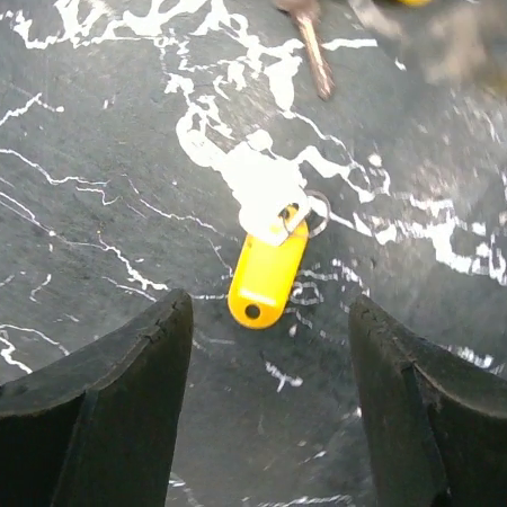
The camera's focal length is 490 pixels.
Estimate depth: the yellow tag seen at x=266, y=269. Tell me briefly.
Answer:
Approximately 18.5 cm.
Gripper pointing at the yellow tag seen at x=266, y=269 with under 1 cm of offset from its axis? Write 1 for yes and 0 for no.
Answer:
0
